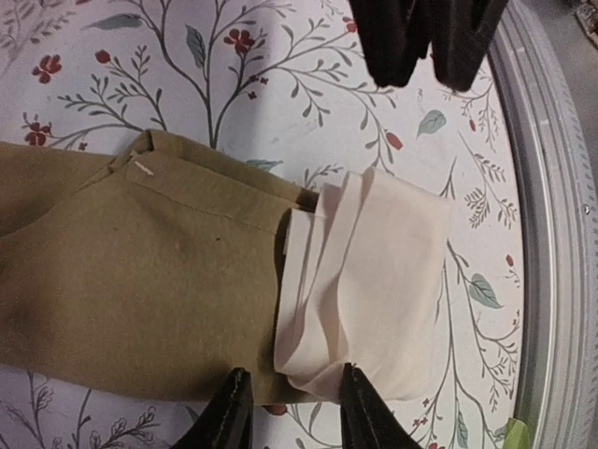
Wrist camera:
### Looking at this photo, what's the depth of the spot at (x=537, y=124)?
8.3 inches from the camera.

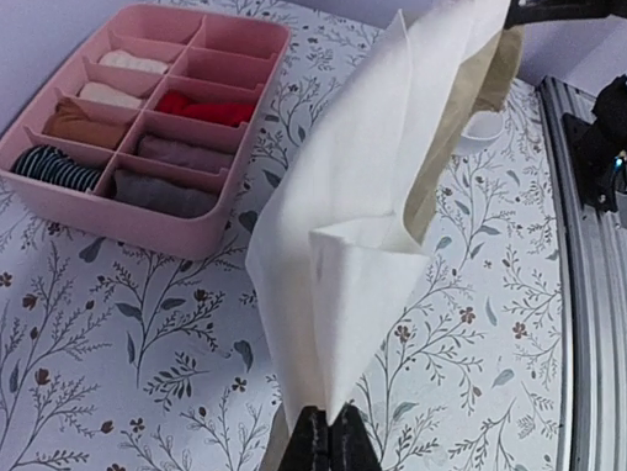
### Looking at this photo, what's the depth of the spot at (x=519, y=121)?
22.7 inches from the camera.

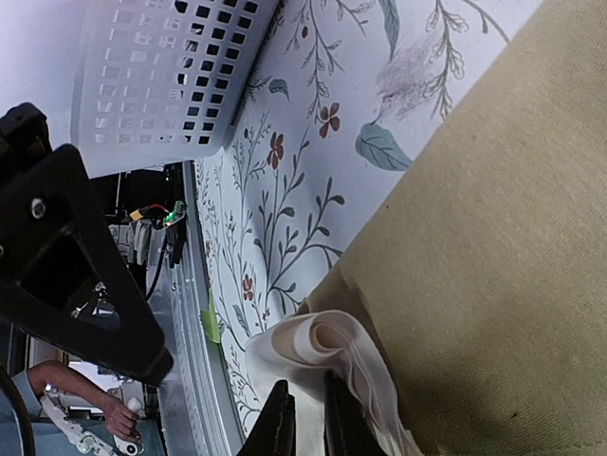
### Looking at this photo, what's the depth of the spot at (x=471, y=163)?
2.6 inches from the camera.

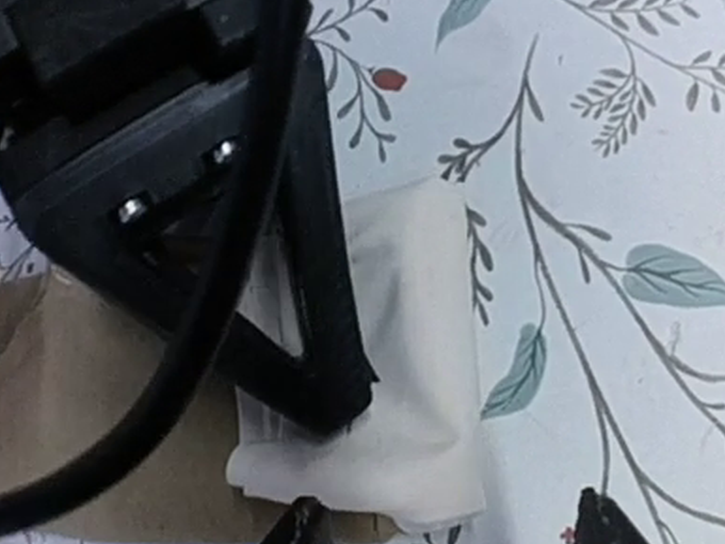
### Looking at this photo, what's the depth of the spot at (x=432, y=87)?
6.8 inches from the camera.

